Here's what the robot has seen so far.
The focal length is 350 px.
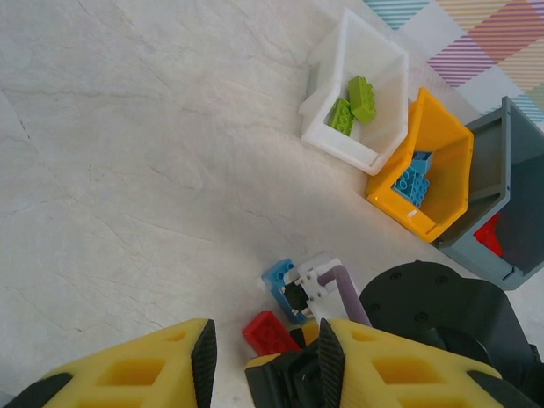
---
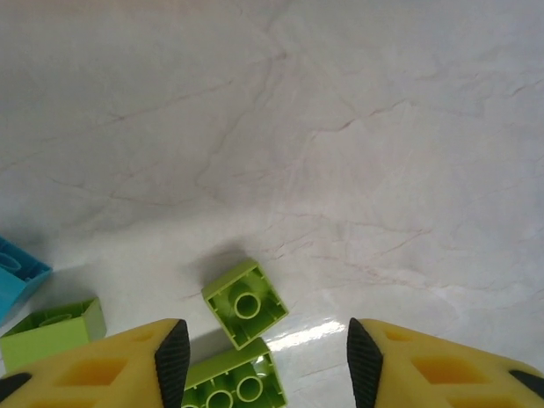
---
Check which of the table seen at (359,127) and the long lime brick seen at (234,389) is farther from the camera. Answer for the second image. the table
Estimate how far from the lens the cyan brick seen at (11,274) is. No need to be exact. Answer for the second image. ~13 centimeters
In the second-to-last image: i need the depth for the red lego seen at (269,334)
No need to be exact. ~34 centimeters
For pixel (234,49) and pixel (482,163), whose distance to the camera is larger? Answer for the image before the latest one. pixel (482,163)
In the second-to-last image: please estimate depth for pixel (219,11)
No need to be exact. ~44 centimeters
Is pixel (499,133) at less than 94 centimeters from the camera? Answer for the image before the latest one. yes
